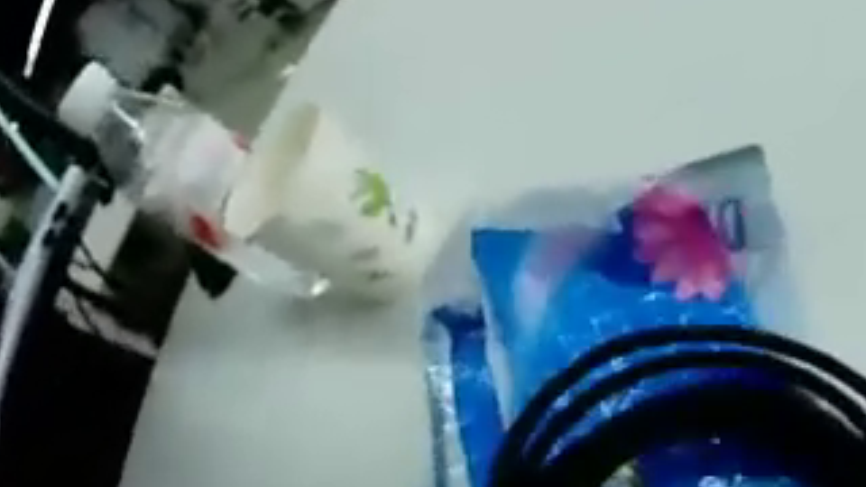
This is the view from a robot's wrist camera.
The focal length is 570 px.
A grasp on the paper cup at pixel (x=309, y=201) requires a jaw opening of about 5.5 cm.
